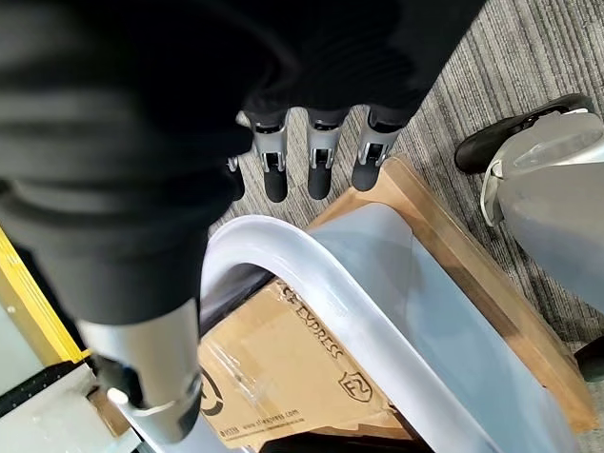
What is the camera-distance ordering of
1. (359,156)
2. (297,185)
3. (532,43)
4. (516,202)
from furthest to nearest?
(297,185), (532,43), (516,202), (359,156)

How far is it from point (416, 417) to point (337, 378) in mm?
92

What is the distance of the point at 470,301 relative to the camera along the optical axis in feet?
1.427

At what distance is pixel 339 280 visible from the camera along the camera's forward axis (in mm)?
169

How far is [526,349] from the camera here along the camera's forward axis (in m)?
0.431

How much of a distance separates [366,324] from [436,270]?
0.954 feet

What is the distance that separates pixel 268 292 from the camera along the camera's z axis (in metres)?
0.252

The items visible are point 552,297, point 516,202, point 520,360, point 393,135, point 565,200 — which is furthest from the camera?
point 552,297

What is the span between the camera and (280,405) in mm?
300

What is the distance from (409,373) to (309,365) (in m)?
0.115

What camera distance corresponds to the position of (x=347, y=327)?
16.8cm

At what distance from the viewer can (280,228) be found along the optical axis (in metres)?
0.181

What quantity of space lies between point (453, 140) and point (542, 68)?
149 mm

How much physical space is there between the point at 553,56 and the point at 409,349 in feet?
1.768

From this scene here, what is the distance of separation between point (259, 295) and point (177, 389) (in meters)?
0.183

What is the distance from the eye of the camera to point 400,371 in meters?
0.167

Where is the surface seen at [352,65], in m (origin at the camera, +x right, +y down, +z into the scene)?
(0.011, -0.036, 0.069)

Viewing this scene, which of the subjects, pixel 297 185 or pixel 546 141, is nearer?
pixel 546 141

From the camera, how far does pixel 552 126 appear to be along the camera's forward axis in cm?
28.4

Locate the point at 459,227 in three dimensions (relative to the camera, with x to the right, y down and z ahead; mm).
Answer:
(259, 3, 506)

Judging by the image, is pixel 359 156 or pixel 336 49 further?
pixel 359 156

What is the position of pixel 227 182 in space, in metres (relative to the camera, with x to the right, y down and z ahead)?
(-0.016, -0.009, 0.063)
